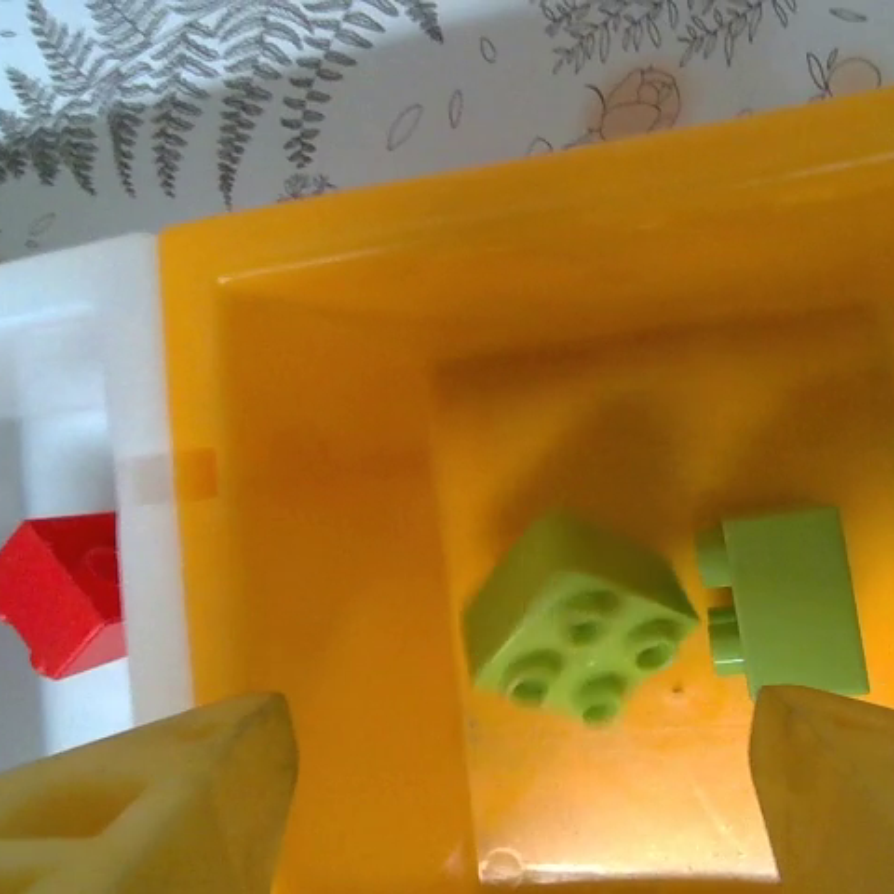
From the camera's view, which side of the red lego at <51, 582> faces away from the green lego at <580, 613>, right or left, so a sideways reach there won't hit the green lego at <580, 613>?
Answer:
Left.
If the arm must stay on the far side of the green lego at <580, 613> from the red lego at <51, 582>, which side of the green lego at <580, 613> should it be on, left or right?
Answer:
Right.
